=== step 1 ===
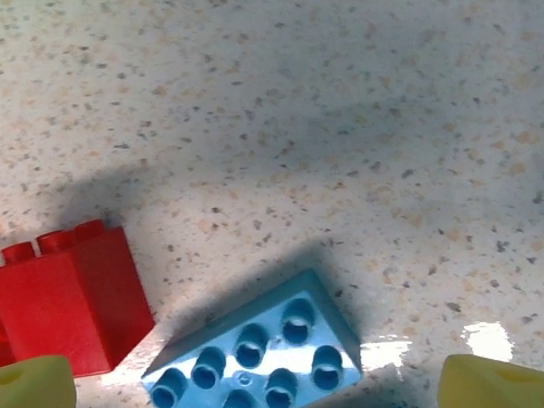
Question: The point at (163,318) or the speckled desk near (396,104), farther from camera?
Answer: Of the pair the point at (163,318) and the speckled desk near (396,104), the one farther out is the point at (163,318).

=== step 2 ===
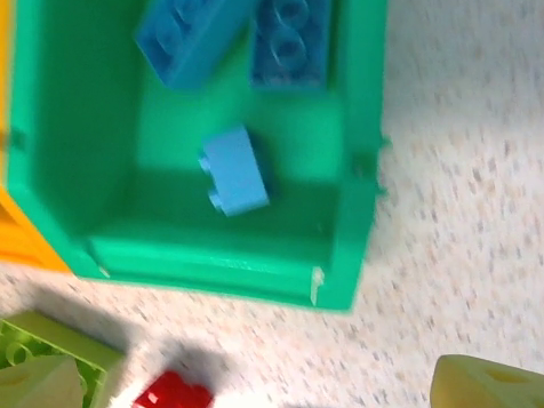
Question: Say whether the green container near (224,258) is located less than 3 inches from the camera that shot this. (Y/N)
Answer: N

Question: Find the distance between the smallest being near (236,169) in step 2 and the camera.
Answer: In camera coordinates, the smallest being near (236,169) in step 2 has a depth of 7.0 inches.

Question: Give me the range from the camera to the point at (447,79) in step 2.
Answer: The point at (447,79) in step 2 is at a depth of 7.7 inches.

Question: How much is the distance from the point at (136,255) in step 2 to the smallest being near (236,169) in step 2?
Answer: The distance separating the point at (136,255) in step 2 and the smallest being near (236,169) in step 2 is roughly 2.1 inches.

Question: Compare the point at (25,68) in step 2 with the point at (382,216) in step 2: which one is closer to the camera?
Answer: Between the point at (382,216) in step 2 and the point at (25,68) in step 2, the nearer to the camera turns out to be the point at (25,68) in step 2.

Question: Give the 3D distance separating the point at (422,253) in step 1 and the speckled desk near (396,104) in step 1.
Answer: The real-world distance between the point at (422,253) in step 1 and the speckled desk near (396,104) in step 1 is approximately 1.8 inches.

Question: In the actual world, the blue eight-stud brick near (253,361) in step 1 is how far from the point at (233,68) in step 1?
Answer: The blue eight-stud brick near (253,361) in step 1 and the point at (233,68) in step 1 are 3.5 inches apart.

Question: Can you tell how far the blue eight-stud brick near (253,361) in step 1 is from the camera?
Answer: The distance between the lens and the blue eight-stud brick near (253,361) in step 1 is 5.1 inches.

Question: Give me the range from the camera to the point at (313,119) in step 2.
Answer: The z-distance from the camera to the point at (313,119) in step 2 is 8.0 inches.

